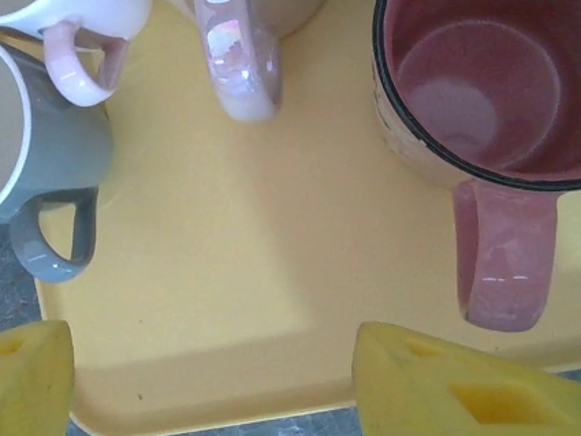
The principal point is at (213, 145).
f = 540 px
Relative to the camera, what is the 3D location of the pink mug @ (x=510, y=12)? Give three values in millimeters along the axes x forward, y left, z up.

(231, -129, 58)

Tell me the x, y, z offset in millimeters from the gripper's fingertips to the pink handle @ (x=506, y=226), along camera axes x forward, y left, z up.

(56, -82, 13)

